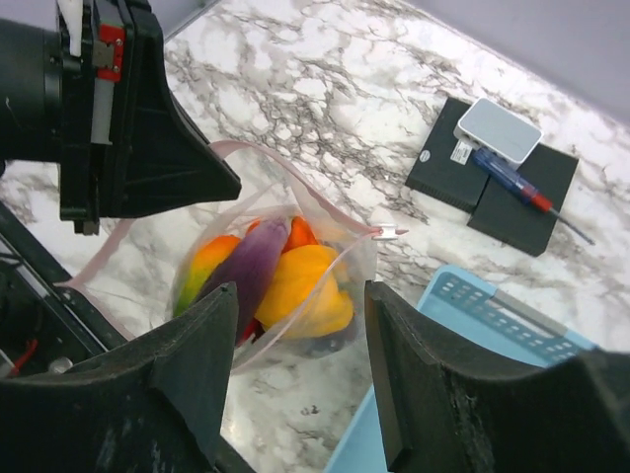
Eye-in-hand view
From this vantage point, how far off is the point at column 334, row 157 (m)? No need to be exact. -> 0.58 m
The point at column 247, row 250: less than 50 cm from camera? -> Yes
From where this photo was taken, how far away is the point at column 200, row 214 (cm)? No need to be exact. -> 56 cm
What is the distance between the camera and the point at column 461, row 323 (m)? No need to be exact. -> 0.48 m
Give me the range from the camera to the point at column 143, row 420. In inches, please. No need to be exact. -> 3 in
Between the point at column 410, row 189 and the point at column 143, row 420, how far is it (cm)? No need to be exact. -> 53 cm
